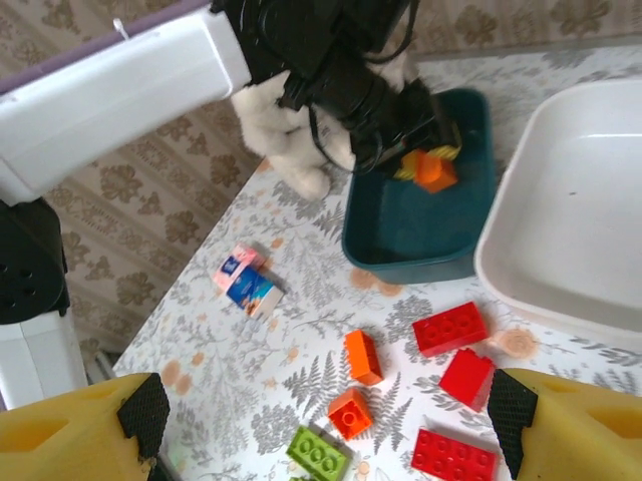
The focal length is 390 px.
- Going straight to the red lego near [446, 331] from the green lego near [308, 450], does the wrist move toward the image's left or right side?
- Right
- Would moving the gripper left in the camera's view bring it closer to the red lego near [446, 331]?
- No
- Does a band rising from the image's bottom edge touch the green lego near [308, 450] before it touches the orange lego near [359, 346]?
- Yes
